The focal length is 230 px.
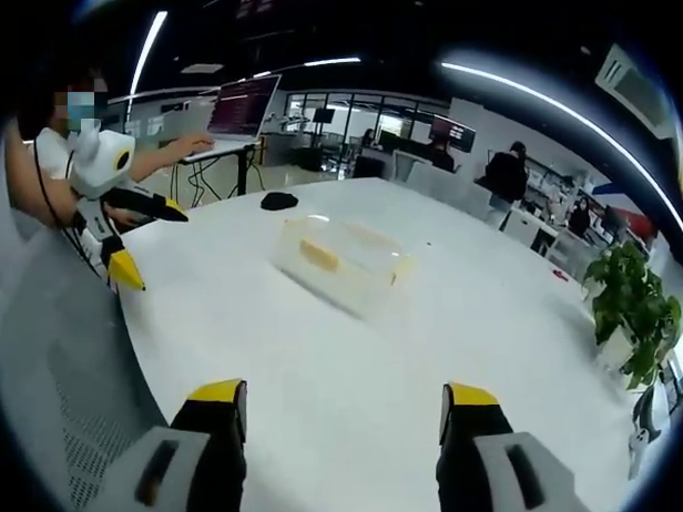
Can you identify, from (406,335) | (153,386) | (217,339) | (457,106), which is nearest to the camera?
(153,386)

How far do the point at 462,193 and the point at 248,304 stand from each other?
3.624 feet

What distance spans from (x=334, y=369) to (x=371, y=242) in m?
0.214

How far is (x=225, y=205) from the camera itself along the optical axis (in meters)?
0.554

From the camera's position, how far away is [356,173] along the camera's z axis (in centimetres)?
419.8

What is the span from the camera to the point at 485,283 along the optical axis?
0.442 metres

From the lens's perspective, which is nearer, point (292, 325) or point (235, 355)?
point (235, 355)

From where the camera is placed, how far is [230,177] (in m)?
3.364

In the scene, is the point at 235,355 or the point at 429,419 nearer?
the point at 429,419

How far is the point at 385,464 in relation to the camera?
0.451ft

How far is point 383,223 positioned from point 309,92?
5.738 metres

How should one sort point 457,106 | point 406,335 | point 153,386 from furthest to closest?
point 457,106 > point 406,335 > point 153,386

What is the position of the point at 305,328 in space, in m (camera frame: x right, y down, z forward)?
(-0.043, 0.086, 0.266)

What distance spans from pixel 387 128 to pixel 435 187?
4343mm

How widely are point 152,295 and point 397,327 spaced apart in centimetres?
34.8

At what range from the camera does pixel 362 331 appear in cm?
27.6

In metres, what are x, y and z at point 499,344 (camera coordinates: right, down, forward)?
(0.249, 0.133, 0.286)

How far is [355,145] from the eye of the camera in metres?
4.526

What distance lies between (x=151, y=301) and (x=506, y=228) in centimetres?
293.3

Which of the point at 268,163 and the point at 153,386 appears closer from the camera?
the point at 153,386

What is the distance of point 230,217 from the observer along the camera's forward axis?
19.43 inches

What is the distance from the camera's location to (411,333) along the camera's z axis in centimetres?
28.7

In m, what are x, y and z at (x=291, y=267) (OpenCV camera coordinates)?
(-0.080, 0.018, 0.366)
